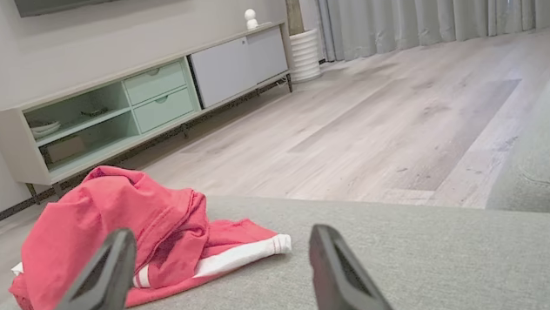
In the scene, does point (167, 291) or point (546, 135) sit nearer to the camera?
point (167, 291)

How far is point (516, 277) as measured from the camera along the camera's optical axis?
0.297 m

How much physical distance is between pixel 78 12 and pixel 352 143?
63.15 inches

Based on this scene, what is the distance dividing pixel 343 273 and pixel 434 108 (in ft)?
6.708

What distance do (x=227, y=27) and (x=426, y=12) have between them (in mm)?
1552

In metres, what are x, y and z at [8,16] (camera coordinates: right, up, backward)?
(-1.283, 0.677, -1.990)

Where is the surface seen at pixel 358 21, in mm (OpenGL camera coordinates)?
(678, 1108, -3877)

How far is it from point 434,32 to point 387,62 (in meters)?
0.496

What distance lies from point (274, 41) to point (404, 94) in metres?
1.028

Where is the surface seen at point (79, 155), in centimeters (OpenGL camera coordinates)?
(-97.5, 0.3, -205.2)

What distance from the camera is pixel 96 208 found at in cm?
37.7

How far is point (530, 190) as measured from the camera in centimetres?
53.5

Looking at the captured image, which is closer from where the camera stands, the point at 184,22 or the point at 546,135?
the point at 546,135

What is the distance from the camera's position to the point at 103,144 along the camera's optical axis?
84.69 inches

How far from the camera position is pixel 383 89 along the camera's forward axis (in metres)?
2.604

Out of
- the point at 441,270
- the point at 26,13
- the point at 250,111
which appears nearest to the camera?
the point at 441,270

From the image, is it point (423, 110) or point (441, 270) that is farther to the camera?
point (423, 110)

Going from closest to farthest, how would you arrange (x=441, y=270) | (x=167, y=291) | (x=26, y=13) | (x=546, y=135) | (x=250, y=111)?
(x=441, y=270) → (x=167, y=291) → (x=546, y=135) → (x=26, y=13) → (x=250, y=111)

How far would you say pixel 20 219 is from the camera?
6.301 ft

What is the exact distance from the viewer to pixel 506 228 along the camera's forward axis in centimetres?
37.2

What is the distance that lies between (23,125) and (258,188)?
1033 millimetres

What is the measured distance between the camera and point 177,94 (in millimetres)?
2357

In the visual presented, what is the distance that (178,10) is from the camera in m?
2.806
